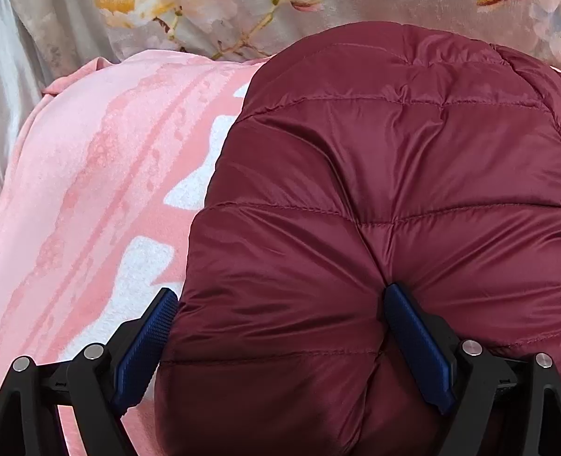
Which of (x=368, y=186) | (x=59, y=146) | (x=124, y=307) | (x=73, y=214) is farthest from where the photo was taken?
(x=59, y=146)

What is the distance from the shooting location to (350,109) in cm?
12.0

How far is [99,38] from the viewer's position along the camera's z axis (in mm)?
368

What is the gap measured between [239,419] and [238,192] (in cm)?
8.2

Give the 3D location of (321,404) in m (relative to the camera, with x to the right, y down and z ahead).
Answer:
(0.013, 0.057, 0.080)

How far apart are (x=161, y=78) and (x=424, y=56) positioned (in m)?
0.306

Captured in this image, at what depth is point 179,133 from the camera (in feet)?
0.849

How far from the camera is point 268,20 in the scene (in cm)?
32.9

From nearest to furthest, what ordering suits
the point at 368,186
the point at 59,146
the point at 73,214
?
the point at 368,186, the point at 73,214, the point at 59,146

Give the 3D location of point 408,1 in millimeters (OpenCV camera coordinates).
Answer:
(162, -281, 251)

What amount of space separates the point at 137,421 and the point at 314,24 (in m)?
0.448

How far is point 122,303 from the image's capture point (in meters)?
0.160

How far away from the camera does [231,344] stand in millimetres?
89

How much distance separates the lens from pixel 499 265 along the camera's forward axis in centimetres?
7.9

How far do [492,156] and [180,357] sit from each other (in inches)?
5.56

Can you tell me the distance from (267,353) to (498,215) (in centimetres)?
9.5

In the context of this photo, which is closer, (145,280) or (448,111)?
(448,111)

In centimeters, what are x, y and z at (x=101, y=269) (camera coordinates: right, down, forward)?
(-13.2, 3.2, 18.3)

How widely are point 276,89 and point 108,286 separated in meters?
0.165

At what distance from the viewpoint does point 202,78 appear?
31.2 centimetres

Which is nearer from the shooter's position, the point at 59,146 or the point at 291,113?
the point at 291,113

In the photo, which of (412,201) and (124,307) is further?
(124,307)

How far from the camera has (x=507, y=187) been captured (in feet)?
0.280
